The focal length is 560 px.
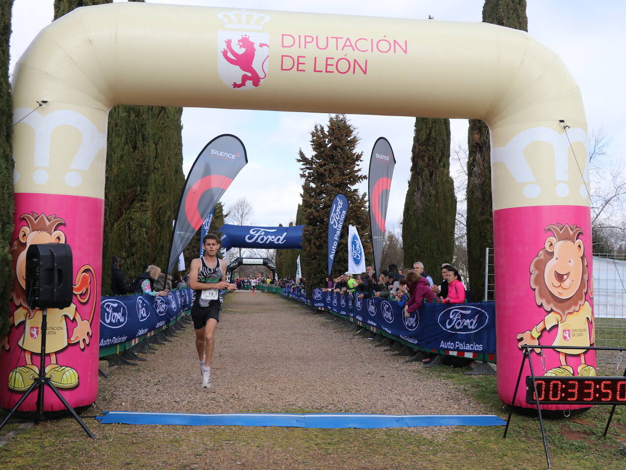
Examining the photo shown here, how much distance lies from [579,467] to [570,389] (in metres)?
0.71

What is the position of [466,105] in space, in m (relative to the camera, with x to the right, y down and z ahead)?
(1.80, -1.51, 6.67)

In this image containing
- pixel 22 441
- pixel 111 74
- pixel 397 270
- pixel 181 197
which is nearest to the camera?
pixel 22 441

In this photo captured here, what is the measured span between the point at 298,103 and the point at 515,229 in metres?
2.86

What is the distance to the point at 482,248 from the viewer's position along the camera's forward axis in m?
14.0

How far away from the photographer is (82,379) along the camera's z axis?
19.4ft

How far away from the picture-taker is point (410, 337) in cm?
1054

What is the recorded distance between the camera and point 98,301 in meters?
6.23

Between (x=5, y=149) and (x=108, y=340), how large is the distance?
3989mm

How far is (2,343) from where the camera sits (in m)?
5.64

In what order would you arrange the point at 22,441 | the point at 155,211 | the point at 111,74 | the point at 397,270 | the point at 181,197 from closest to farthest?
1. the point at 22,441
2. the point at 111,74
3. the point at 181,197
4. the point at 397,270
5. the point at 155,211

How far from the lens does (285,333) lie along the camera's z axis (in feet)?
51.7

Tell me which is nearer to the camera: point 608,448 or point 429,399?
point 608,448

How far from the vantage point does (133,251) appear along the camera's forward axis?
14537 mm

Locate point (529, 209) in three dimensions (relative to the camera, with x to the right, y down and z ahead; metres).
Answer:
(2.42, -0.28, 6.35)

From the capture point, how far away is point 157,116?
58.5 ft

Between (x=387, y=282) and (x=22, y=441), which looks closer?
(x=22, y=441)

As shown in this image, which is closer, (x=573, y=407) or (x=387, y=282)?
(x=573, y=407)

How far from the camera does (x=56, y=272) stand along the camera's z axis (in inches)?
200

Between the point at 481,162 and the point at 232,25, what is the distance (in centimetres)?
950

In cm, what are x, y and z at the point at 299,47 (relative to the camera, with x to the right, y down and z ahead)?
(-15, -208, 628)

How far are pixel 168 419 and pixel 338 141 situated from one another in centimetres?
2485

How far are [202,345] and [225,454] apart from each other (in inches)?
121
